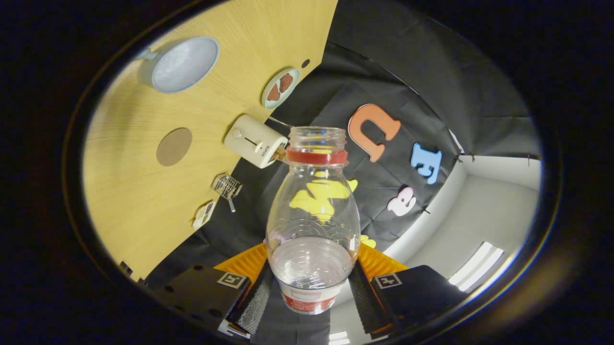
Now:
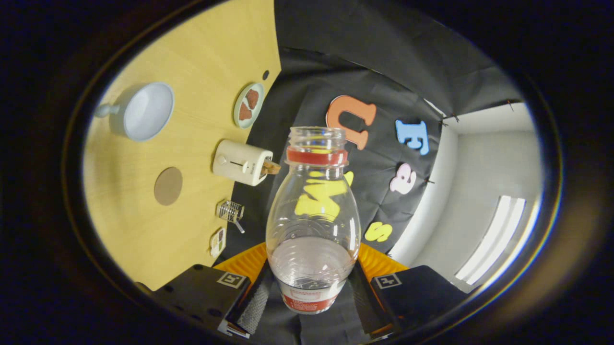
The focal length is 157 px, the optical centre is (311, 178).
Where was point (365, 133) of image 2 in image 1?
[382, 147]
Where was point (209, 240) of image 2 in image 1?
[195, 211]
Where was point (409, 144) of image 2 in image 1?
[420, 170]
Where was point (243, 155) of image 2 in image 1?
[260, 135]
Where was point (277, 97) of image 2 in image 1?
[308, 88]
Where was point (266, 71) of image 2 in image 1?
[308, 60]
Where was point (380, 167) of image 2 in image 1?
[385, 184]
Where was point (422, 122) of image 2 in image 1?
[439, 152]
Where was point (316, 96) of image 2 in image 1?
[348, 97]
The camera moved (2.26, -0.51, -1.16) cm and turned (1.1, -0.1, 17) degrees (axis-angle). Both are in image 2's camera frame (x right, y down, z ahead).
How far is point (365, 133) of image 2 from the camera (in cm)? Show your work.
In image 1: (382, 147)
Lens distortion: too large to triangulate
Estimated depth ~ 90.5 cm
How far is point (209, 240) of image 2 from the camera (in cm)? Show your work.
In image 1: (195, 211)
Lens distortion: too large to triangulate
Estimated depth ~ 53.2 cm
